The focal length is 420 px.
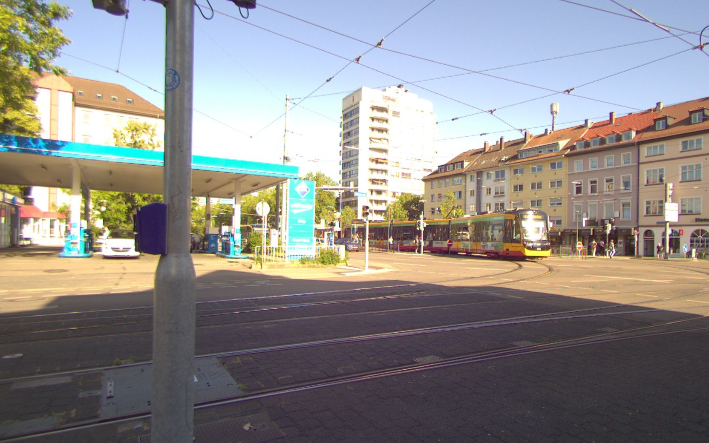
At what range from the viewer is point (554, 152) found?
210 ft

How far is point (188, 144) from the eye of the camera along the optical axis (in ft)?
5.80

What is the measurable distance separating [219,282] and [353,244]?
34.1 m

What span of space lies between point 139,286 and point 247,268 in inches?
207

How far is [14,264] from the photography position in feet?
50.9

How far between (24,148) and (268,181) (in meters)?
12.8

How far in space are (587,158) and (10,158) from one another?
64.6 m

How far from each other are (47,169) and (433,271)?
75.3 ft

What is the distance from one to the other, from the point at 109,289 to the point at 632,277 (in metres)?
16.8

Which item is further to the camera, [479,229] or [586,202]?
[586,202]

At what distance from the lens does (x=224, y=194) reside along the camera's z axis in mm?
37272

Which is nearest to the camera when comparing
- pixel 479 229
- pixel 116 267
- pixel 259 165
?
pixel 116 267

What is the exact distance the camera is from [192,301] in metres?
8.35

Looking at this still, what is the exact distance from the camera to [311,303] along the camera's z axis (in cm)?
805

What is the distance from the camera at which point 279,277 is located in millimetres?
14342

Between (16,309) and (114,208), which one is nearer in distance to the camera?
(16,309)

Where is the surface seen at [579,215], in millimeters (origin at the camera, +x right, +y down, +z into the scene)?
(32969, -760, 61321)

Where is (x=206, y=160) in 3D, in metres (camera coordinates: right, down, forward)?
(-7.68, -3.01, 21.89)

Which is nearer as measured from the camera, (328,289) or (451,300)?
(451,300)

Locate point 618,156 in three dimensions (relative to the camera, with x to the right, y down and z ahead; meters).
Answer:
(35.74, -8.37, 56.83)

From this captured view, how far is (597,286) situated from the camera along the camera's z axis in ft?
39.5

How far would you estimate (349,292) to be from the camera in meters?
9.89

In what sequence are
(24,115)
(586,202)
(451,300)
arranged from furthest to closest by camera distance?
(586,202) > (24,115) > (451,300)
